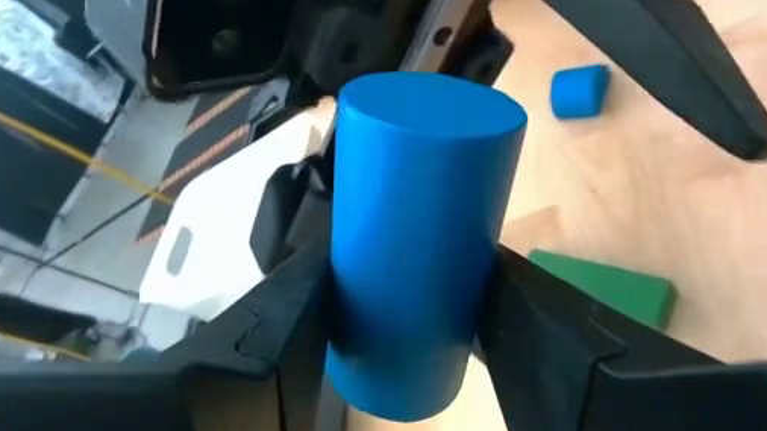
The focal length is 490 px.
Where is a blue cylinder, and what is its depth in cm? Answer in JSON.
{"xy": [429, 128], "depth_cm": 7.3}
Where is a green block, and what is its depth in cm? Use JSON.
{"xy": [635, 293], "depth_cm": 23.3}
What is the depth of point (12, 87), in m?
4.789
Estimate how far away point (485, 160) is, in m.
0.074
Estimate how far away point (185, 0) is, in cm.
11.4
